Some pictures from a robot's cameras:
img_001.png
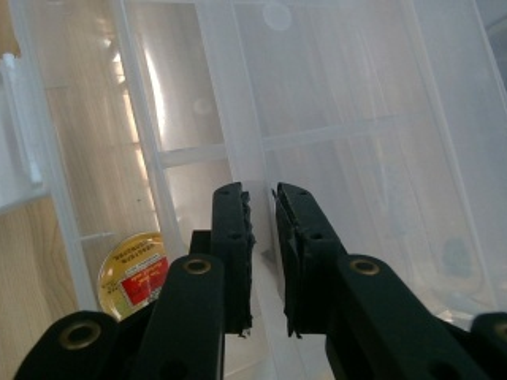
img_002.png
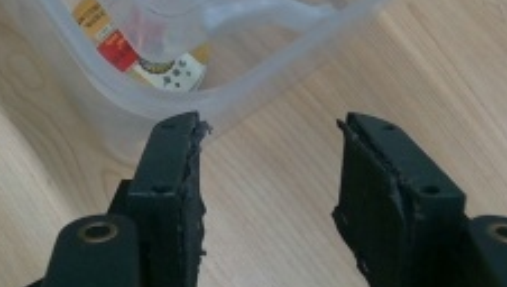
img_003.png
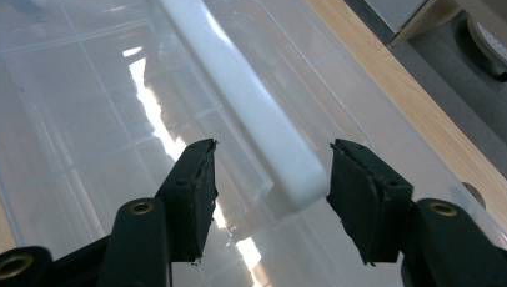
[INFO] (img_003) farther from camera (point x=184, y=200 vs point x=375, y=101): Point x=375, y=101
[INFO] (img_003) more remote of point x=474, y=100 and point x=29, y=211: Point x=474, y=100
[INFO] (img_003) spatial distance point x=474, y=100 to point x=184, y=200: 173.7 cm
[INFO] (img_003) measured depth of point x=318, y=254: 28.7 cm
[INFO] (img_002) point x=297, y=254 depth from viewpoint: 25.0 cm
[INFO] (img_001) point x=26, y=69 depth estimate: 14.8 cm
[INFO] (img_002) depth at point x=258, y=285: 24.0 cm
